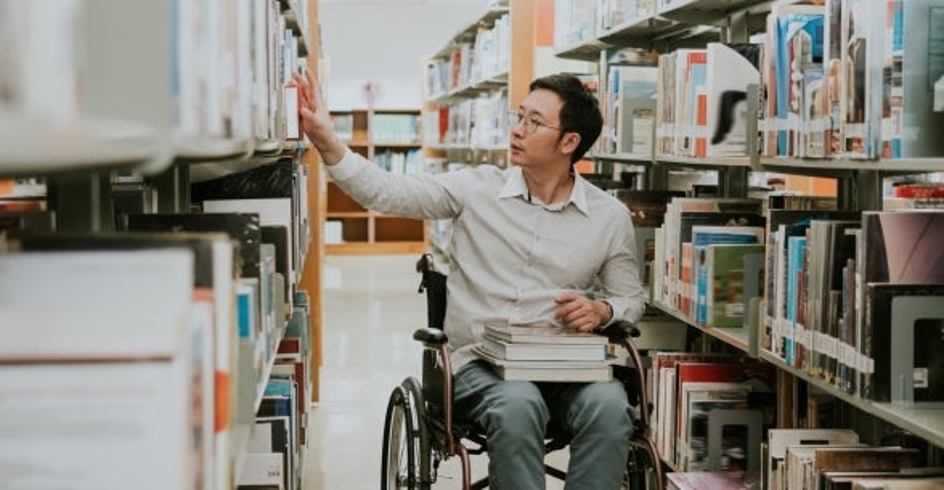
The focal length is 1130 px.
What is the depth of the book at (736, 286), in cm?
300.2
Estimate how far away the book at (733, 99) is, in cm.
312.9
